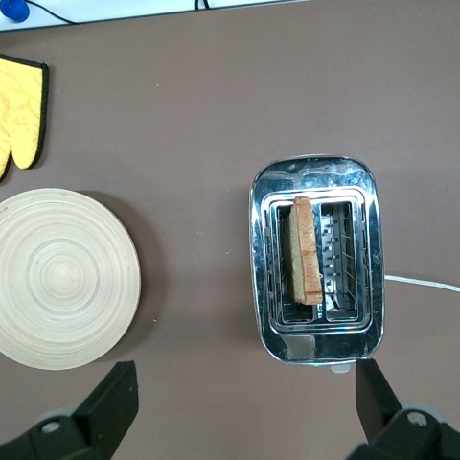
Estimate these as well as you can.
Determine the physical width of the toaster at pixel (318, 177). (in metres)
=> 0.154 m.
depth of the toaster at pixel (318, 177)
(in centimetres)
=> 42.9 cm.
